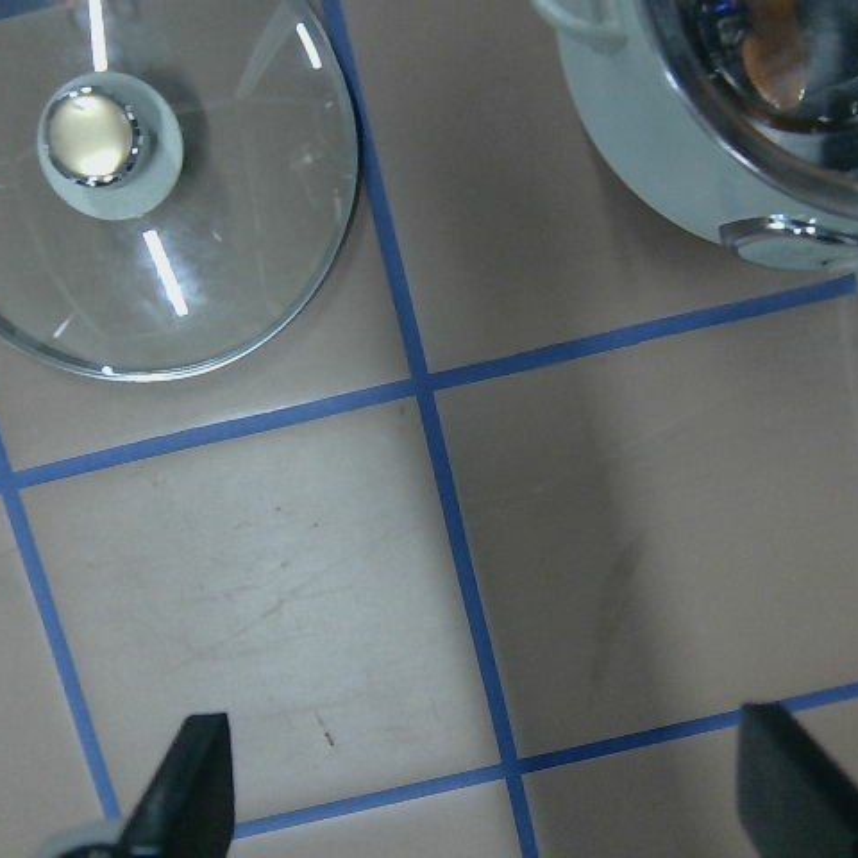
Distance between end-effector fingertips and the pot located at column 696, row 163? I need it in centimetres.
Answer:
Distance from the claw tips to the pot located at column 696, row 163 is estimated at 26.5 centimeters.
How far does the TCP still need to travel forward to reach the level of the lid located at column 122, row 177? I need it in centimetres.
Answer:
The approach-axis offset between the TCP and the lid located at column 122, row 177 is 23.9 centimeters.
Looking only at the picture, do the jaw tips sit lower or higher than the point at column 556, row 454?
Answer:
In the picture, the jaw tips appear lower than the point at column 556, row 454.
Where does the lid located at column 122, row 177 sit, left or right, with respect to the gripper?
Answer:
With the gripper as reference, the lid located at column 122, row 177 sits to the left.
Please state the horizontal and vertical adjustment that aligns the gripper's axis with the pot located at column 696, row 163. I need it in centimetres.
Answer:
Aligning the claw with the pot located at column 696, row 163 in the gripper frame takes 10.3 centimeters to the right and 14.8 centimeters up.
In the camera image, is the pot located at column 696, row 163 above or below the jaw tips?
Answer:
In the camera image, the pot located at column 696, row 163 is above the jaw tips.
